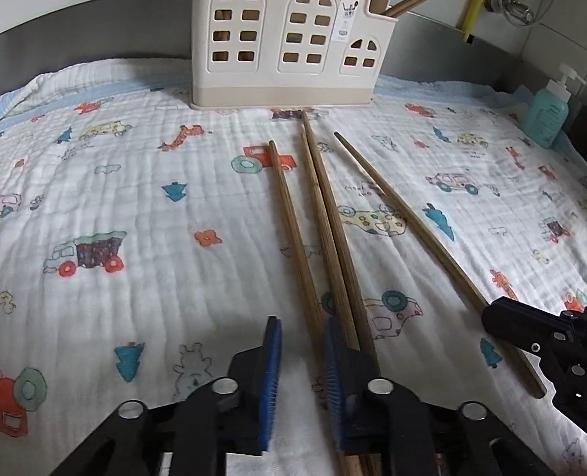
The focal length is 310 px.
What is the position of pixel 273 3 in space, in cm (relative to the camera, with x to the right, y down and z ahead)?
(-1.8, -19.0, 19.8)

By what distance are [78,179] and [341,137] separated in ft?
0.683

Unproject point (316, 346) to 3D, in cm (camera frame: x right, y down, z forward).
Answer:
(1.0, 4.8, 13.3)

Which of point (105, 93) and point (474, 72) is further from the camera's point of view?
point (474, 72)

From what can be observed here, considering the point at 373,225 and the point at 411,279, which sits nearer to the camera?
the point at 411,279

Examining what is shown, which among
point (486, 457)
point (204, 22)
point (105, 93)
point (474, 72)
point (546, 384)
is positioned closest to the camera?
point (486, 457)

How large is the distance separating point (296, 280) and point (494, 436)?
116 millimetres

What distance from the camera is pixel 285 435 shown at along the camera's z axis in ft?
0.344

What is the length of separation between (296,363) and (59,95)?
0.377 m

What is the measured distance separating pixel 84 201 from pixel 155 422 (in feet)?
0.527

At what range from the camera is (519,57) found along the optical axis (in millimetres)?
447

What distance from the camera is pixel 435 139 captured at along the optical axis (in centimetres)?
28.9

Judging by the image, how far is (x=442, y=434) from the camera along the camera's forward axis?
0.061 meters

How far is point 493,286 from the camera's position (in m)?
0.169

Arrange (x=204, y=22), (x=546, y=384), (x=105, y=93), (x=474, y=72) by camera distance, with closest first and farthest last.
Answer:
(x=546, y=384)
(x=204, y=22)
(x=105, y=93)
(x=474, y=72)

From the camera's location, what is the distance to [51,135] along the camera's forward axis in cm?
21.5

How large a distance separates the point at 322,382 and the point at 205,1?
0.884 feet

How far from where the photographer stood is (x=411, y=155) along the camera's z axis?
25.9cm

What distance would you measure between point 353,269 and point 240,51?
20.4 cm

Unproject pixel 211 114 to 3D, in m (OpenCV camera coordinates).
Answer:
(-0.073, -0.109, 0.252)

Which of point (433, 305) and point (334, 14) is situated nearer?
point (433, 305)

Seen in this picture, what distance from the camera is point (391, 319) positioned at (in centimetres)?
14.6

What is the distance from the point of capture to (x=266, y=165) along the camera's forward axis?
21.5 centimetres
